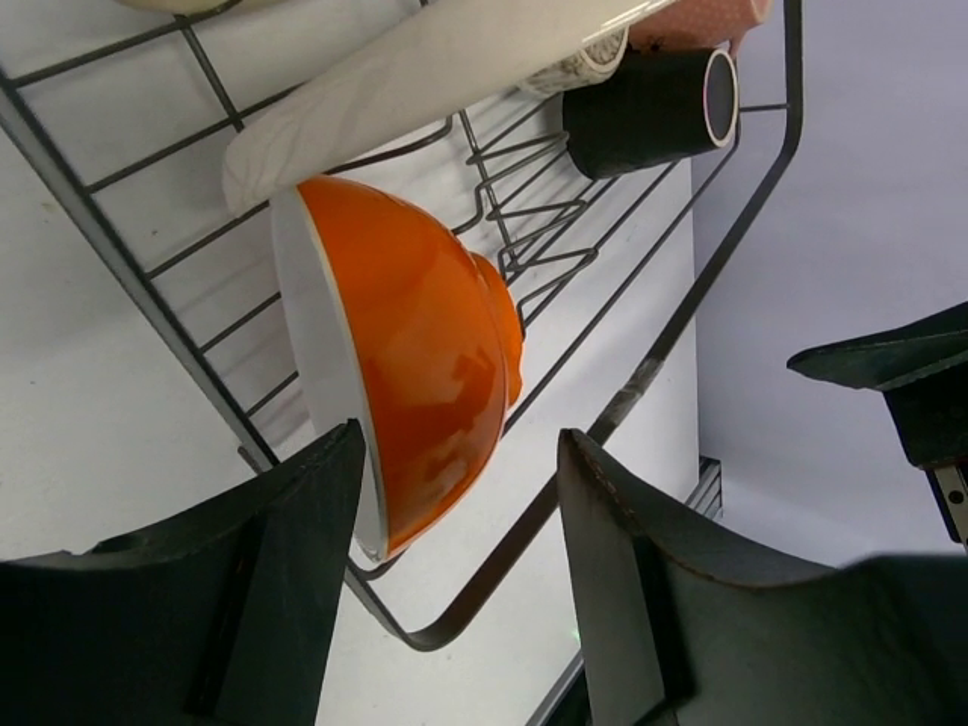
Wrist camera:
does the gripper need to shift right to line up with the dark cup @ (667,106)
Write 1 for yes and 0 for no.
1
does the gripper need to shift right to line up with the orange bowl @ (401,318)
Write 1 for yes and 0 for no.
0
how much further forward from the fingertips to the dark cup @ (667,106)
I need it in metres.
0.218 m.
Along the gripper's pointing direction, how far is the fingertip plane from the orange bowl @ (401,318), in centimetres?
1.5 cm.
